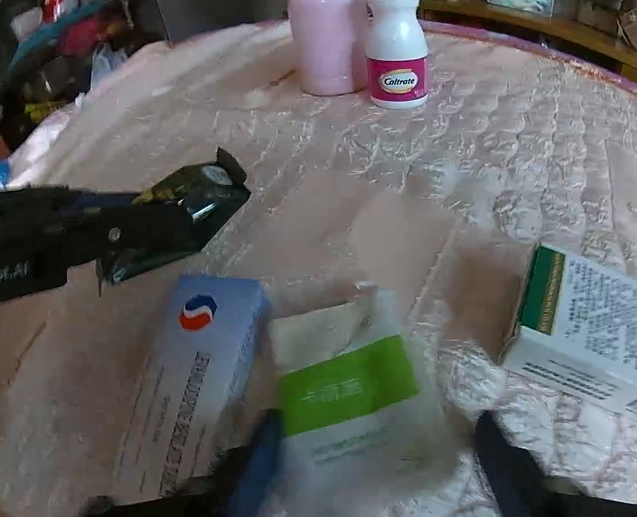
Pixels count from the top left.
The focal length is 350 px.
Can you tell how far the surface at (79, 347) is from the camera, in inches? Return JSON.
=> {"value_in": 6.7}
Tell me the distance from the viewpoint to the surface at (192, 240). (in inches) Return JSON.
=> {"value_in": 5.7}
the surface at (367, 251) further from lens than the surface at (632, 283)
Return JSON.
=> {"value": true}
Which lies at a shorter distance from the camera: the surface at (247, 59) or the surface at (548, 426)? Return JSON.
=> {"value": "surface at (548, 426)"}
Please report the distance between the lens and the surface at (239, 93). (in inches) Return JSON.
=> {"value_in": 14.0}
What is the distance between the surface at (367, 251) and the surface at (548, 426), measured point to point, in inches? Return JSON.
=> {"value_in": 4.4}
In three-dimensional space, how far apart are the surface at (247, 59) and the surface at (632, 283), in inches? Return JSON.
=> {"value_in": 21.0}
